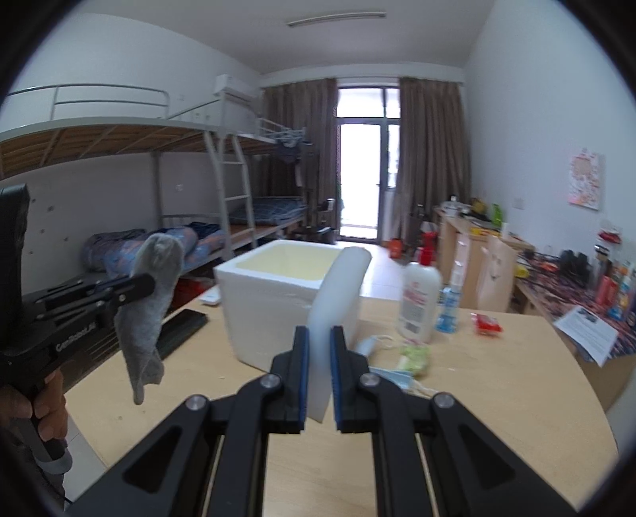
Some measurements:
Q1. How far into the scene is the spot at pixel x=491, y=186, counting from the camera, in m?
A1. 2.02

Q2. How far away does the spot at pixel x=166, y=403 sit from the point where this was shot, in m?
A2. 0.25

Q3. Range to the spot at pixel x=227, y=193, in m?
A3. 3.21

